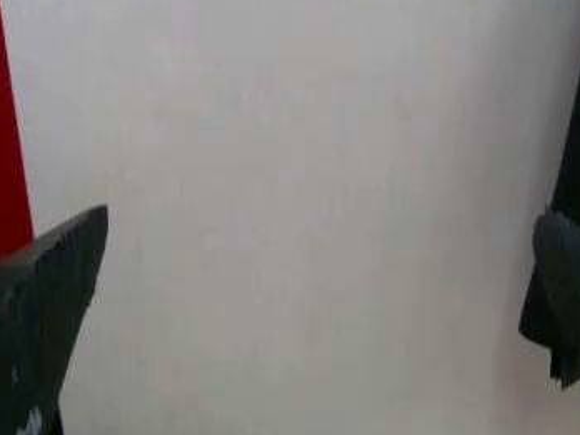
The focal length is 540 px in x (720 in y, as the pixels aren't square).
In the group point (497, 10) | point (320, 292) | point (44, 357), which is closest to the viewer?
point (44, 357)

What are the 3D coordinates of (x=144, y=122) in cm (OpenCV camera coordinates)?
(-13.0, -6.4, 48.3)

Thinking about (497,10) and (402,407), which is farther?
(402,407)

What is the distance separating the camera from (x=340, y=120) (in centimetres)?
46.5

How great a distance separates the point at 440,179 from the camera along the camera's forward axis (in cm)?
47.1

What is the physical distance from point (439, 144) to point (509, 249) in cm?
9.8

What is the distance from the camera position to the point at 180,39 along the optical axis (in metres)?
0.458

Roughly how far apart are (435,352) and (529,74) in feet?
0.684

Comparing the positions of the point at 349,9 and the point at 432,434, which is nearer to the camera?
the point at 349,9

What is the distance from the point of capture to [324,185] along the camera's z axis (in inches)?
19.05

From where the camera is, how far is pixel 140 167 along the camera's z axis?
1.629 ft

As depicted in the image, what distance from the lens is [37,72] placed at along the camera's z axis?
479 millimetres

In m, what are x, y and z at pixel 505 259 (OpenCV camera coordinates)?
(0.194, 0.028, 0.487)

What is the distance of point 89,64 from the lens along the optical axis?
472 mm

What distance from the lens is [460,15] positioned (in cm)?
43.1

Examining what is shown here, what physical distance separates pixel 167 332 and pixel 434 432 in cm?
28.2

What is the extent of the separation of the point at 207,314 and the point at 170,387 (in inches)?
3.25

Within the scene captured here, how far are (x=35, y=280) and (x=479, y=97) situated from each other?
0.416 metres

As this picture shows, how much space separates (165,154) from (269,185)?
9.7cm

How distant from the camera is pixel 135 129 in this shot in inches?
19.13

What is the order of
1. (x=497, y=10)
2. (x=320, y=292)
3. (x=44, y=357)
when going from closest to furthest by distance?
(x=44, y=357)
(x=497, y=10)
(x=320, y=292)

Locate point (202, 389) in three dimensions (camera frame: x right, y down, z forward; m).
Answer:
(-0.090, 0.135, 0.564)

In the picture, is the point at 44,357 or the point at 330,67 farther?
the point at 330,67
